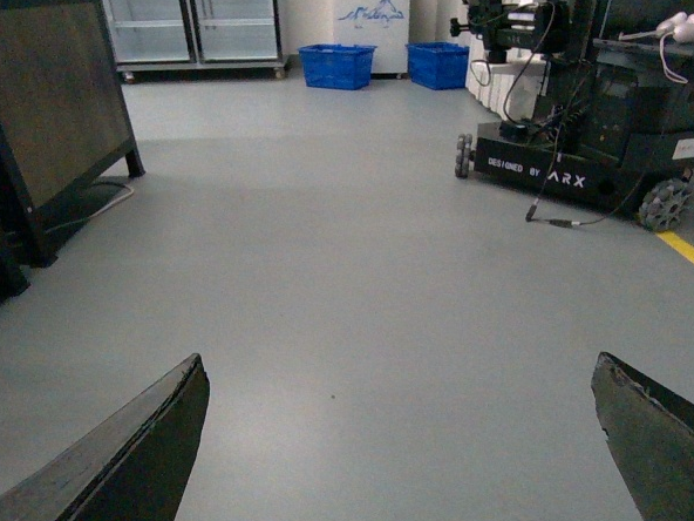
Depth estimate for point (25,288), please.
Roughly 45.0 in.
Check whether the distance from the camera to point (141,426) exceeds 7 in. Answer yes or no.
No.
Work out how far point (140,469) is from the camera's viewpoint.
Roughly 2.9 in.
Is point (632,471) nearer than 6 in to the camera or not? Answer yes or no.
Yes.
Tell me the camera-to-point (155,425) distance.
Roughly 3.1 in.
